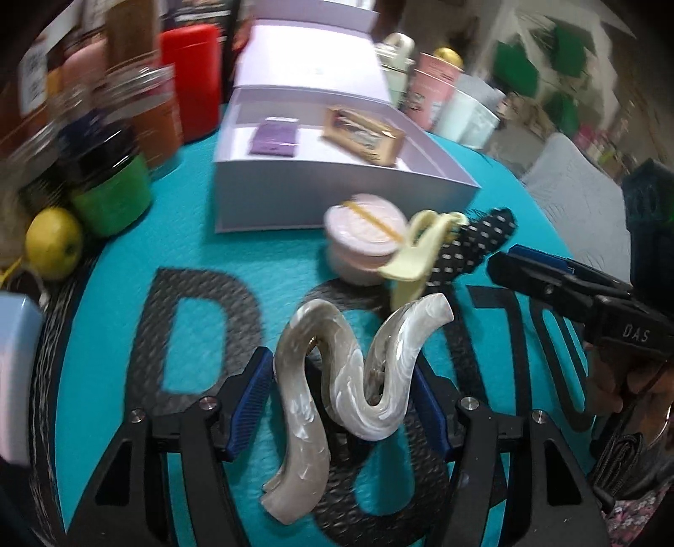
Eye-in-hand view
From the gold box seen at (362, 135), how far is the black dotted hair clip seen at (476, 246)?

199 mm

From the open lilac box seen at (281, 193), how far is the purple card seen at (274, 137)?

132 mm

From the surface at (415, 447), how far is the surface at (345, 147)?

314 mm

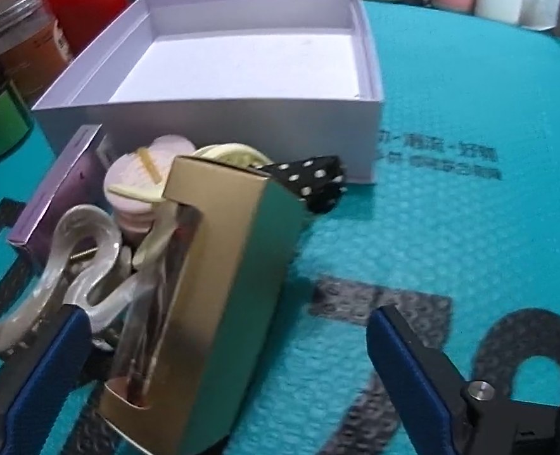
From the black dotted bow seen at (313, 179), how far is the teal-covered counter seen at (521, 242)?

140 mm

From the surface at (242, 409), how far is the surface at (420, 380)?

97 mm

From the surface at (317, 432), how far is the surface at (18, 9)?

382 mm

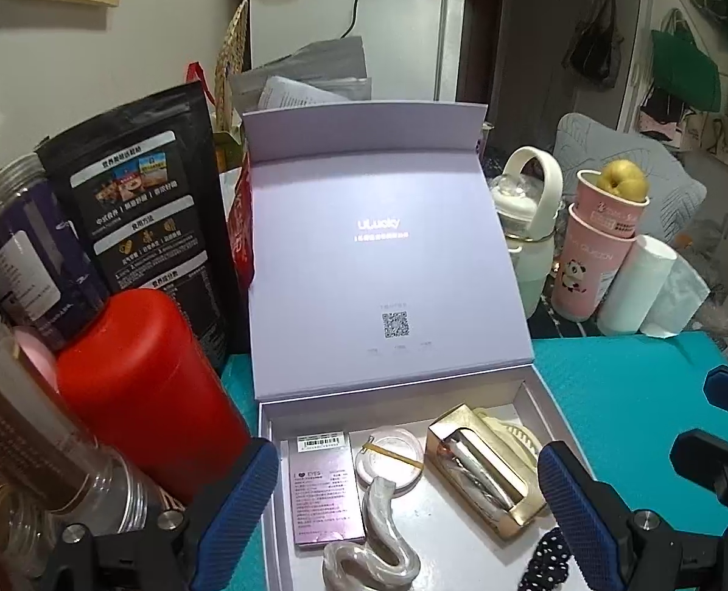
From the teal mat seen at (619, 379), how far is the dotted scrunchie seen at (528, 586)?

249 mm

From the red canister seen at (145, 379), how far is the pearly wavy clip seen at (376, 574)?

176 mm

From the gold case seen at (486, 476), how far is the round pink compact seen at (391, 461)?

75 mm

